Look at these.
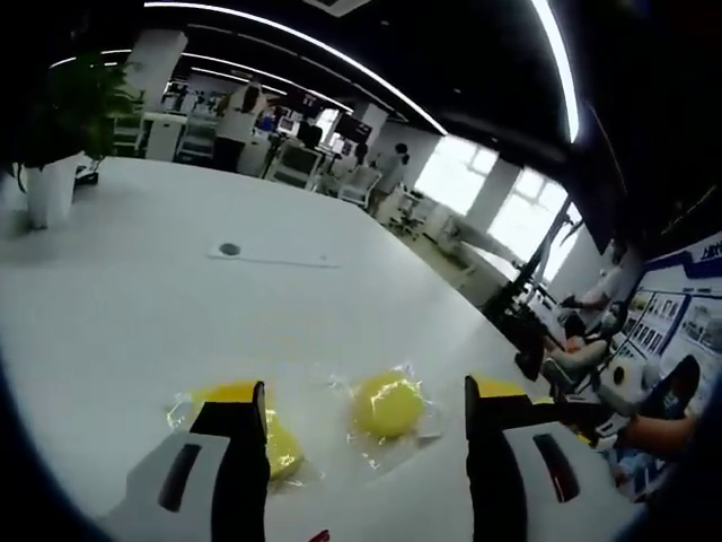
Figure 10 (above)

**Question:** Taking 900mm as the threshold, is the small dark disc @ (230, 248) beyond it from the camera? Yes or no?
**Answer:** No

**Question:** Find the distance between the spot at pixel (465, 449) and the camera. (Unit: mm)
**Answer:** Looks like 245mm.

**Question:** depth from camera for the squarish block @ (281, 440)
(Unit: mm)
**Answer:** The camera is 148mm from the squarish block @ (281, 440).

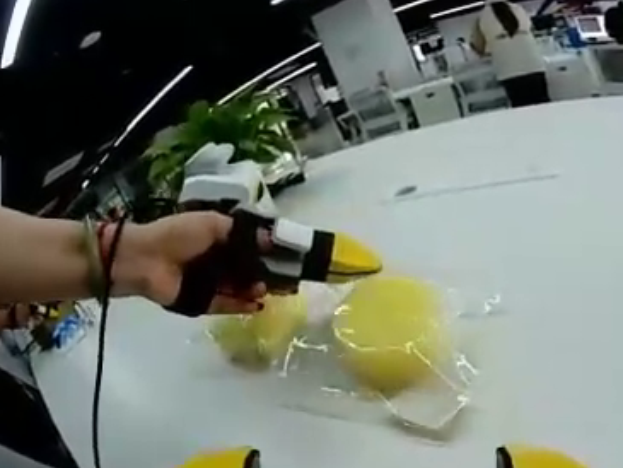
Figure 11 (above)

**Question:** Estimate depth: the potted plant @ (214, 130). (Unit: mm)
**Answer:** About 799mm.

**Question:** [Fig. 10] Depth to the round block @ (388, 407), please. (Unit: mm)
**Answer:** About 231mm from the camera.

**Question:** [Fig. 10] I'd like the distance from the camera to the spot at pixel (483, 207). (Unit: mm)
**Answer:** 4465mm, roughly.

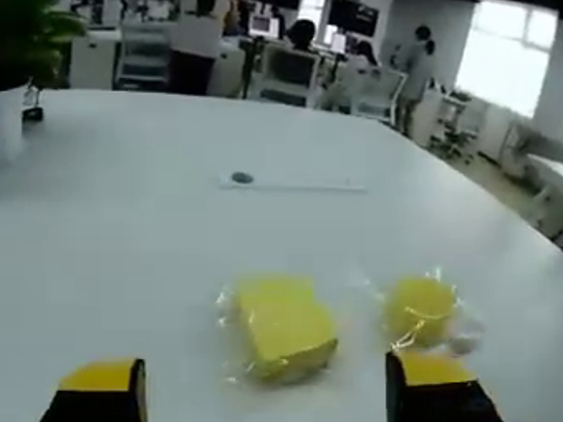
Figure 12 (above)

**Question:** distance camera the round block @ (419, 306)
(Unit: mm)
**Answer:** I'd say 338mm.

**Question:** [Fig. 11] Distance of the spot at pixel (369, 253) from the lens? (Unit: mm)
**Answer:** I'd say 305mm.

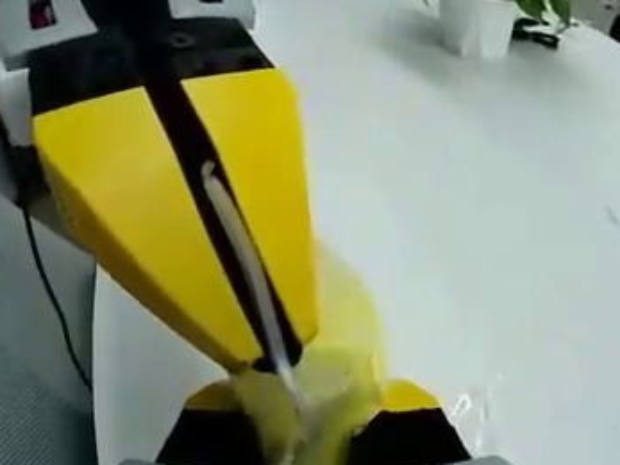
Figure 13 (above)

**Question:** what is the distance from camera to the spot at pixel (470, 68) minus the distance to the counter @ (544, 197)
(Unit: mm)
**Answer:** That's about 207mm.

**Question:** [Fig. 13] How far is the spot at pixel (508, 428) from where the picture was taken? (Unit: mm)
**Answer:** The spot at pixel (508, 428) sits about 228mm away.

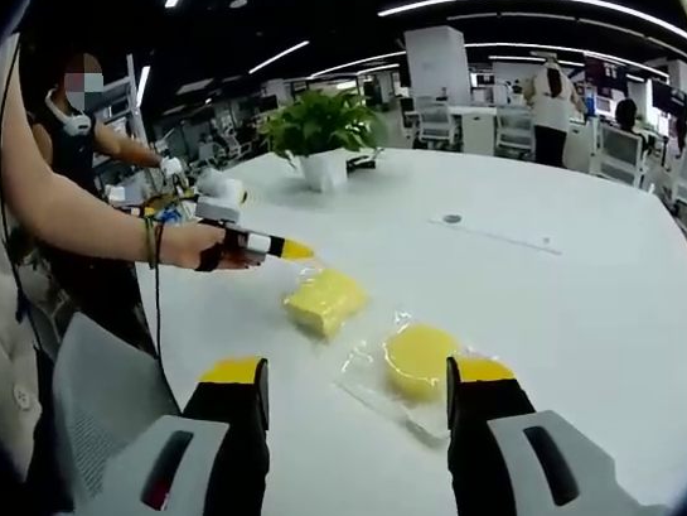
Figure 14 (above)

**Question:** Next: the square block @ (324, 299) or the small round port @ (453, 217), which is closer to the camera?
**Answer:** It's the square block.

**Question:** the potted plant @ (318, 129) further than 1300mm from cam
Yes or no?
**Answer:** No

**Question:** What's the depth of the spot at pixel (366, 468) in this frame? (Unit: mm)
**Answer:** Approximately 193mm.

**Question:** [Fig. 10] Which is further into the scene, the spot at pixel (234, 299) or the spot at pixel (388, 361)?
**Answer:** The spot at pixel (388, 361) is the farther one.

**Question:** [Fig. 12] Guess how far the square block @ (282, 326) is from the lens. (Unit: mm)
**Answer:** 279mm or so.

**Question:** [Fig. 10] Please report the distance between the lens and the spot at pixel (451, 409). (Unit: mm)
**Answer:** That's 309mm.

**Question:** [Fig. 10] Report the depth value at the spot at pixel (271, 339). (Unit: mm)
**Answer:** Around 283mm.

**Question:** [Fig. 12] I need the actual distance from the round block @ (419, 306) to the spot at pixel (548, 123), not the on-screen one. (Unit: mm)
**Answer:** I get 5045mm.

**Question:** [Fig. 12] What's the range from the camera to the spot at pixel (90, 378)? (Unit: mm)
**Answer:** Roughly 85mm.

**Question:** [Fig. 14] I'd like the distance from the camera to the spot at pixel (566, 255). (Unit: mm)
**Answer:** The depth is 355mm.

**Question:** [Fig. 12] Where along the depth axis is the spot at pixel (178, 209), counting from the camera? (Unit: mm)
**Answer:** It's roughly 472mm from the lens.

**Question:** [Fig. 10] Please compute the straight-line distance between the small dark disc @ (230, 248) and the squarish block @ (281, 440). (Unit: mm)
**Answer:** About 359mm, straight-line.

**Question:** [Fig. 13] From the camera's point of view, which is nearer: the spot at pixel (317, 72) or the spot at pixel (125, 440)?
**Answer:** The spot at pixel (125, 440) is nearer.

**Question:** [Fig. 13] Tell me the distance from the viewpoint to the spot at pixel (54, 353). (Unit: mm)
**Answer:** 287mm from the camera.

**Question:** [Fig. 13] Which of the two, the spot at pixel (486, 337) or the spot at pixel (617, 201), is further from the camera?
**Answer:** The spot at pixel (617, 201) is deeper.

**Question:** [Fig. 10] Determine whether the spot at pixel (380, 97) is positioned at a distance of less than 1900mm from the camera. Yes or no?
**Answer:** No

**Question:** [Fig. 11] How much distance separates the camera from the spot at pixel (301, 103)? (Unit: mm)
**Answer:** Depth: 5659mm.

